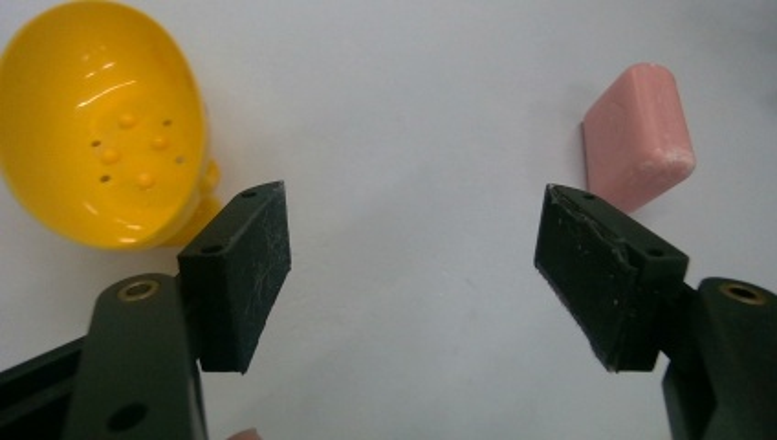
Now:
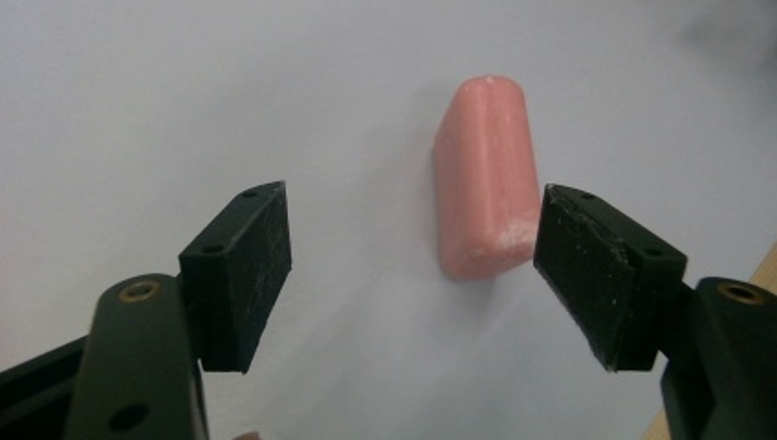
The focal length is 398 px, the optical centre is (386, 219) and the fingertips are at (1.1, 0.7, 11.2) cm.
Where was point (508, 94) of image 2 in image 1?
[666, 77]
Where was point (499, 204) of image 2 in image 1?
[664, 135]
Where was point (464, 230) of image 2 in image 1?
[632, 151]
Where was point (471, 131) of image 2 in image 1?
[639, 94]
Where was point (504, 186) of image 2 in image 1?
[667, 126]
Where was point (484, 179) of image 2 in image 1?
[652, 120]
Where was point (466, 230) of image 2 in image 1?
[635, 152]
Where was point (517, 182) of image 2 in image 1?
[676, 127]
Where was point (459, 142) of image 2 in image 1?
[626, 102]
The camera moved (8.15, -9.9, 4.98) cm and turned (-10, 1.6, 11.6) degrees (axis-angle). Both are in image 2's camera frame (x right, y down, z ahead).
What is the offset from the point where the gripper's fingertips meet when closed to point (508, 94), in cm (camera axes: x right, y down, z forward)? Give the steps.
Same point in image 1: (666, 77)
Lens distortion: small
Without the rotation = (666, 77) rotated by (10, -1.6, -11.6) degrees = (632, -62)
Shift in y = -62 - 94 = -156 px
Pixels from centre = -62 - 219 = -281 px
Depth = (focal length * move down - pixels from centre * move ahead) / shift = (398 * (-9.9) - (-281) * 4.98) / (-156) = (-3940.2 - (-1399.38)) / (-156) = -2540.82 / (-156) = 16.3 cm
Right of the camera = (x - centre x) * depth / focal length = (508 - 386) * 16.3 / 398 = 5.0 cm
Down from the camera = (y - centre y) * depth / focal length = (94 - 219) * 16.3 / 398 = -5.1 cm
Offset = (right, down, depth) - fingertips = (5.0, -5.1, 16.3) - (1.1, 0.7, 11.2) = (3.9, -5.8, 5.1) cm
Between the fingers? no
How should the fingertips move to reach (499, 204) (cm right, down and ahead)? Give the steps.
Same point in image 1: (664, 135)
Lens distortion: small
Without the rotation = (664, 135) rotated by (10, -1.6, -11.6) degrees = (635, 4)
Shift in y = 4 - 204 = -200 px
Pixels from centre = 4 - 219 = -215 px
Depth = (focal length * move down - pixels from centre * move ahead) / shift = (398 * (-9.9) - (-215) * 4.98) / (-200) = (-3940.2 - (-1070.7)) / (-200) = -2869.5 / (-200) = 14.3 cm
Right of the camera = (x - centre x) * depth / focal length = (499 - 386) * 14.3 / 398 = 4.1 cm
Down from the camera = (y - centre y) * depth / focal length = (204 - 219) * 14.3 / 398 = -0.5 cm
Offset = (right, down, depth) - fingertips = (4.1, -0.5, 14.3) - (1.1, 0.7, 11.2) = (3.0, -1.2, 3.1) cm
Between the fingers? no
